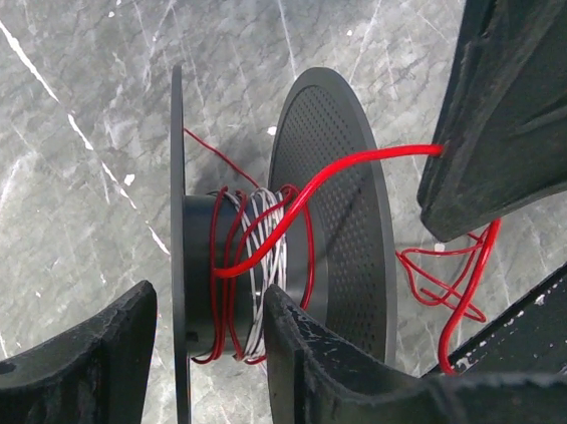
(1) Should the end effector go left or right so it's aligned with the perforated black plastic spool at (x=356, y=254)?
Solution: Right, no doubt.
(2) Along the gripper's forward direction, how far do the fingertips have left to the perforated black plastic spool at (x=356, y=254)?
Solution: I'd say 20 millimeters.
